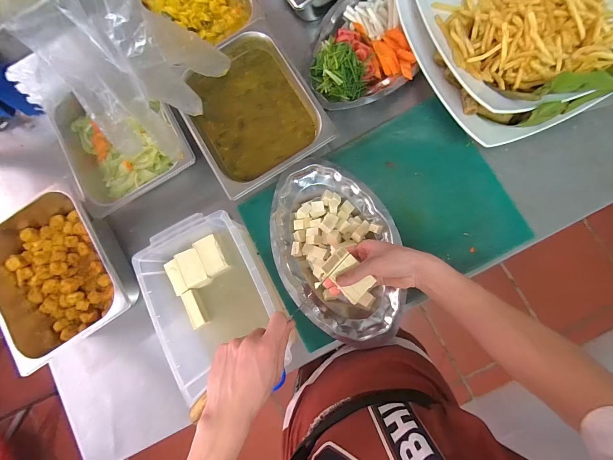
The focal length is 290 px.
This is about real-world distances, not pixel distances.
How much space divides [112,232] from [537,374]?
85.0 centimetres

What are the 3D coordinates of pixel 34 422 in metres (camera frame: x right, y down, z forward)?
(-1.688, 1.193, 1.787)

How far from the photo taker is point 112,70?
0.303m

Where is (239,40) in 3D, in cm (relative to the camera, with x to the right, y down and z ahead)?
(-16.2, -45.4, 69.2)

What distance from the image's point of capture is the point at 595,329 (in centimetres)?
158.4

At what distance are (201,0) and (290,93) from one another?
378 millimetres

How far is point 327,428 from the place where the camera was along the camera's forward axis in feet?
1.317

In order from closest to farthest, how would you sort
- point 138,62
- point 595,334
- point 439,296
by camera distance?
point 138,62
point 439,296
point 595,334

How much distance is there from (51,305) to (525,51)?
45.53 inches

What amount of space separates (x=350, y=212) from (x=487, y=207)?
28.7cm

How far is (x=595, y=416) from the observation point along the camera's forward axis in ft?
0.938

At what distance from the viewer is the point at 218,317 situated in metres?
0.675

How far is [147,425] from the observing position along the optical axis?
692mm

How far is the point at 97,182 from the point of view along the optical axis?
733 millimetres

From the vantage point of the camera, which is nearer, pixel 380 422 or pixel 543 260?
pixel 380 422

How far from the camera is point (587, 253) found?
1563 millimetres

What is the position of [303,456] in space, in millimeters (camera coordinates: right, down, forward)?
(-4, 312, 397)

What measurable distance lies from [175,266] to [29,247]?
1.409ft

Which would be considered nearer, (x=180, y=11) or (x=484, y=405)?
(x=180, y=11)

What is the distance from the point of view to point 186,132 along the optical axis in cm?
66.6

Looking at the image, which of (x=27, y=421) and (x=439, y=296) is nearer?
(x=439, y=296)

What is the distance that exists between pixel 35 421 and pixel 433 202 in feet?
8.570

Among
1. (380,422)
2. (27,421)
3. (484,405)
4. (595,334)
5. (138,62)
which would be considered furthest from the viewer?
(27,421)
